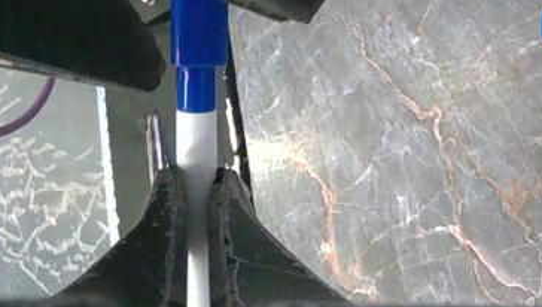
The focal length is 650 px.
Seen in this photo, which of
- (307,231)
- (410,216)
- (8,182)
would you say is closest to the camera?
(410,216)

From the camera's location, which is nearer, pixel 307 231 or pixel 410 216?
pixel 410 216

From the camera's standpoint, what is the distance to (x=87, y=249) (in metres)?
0.445

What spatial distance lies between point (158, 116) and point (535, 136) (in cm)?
22.4

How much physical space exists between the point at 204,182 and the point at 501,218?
163mm

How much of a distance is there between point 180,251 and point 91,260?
0.365 metres

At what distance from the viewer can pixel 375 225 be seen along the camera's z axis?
29.5 centimetres

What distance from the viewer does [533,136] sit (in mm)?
251

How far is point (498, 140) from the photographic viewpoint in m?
0.260

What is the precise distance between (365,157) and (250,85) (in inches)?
3.24

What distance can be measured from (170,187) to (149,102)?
28.5 centimetres

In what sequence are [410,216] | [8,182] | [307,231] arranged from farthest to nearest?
[8,182] → [307,231] → [410,216]

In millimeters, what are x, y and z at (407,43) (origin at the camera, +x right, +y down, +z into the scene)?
(59, -49, 287)

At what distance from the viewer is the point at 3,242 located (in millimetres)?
532

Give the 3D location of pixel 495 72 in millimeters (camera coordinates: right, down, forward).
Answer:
(88, -32, 261)

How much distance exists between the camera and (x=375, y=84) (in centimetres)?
29.8

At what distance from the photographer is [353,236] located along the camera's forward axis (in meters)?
0.303

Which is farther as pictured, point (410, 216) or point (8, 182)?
point (8, 182)

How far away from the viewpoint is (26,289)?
502 millimetres

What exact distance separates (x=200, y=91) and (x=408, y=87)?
16.7cm

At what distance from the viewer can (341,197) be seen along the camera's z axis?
30.9 centimetres

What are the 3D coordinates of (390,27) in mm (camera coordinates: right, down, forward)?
(53, -57, 292)
